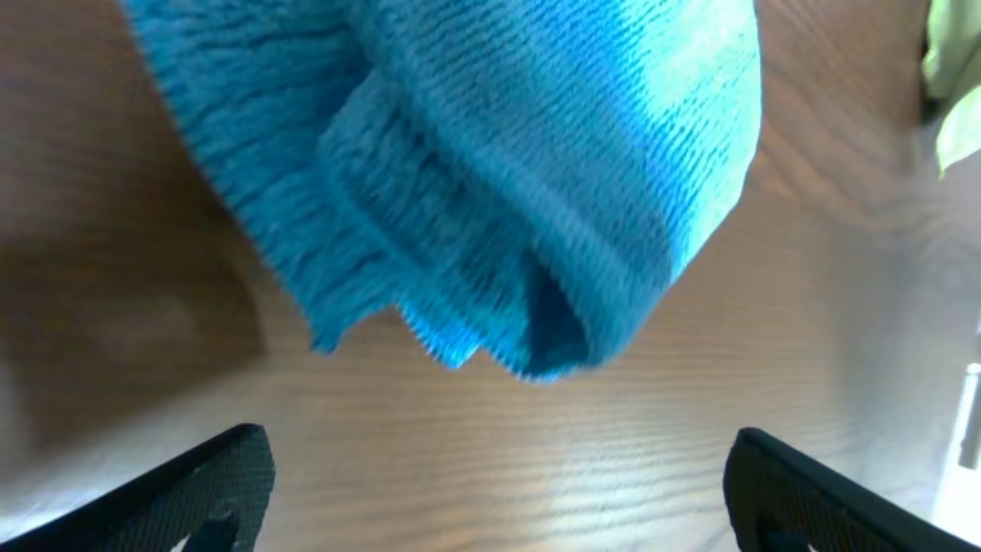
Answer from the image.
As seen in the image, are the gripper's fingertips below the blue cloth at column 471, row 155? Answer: Yes.
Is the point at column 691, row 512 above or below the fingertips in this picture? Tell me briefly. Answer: The point at column 691, row 512 appears below the fingertips in the picture.
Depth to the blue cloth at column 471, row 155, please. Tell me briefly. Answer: I'd say 0.09 metres.
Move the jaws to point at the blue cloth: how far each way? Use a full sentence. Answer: Move 0.00 metres left and 0.05 metres up to align with the blue cloth.
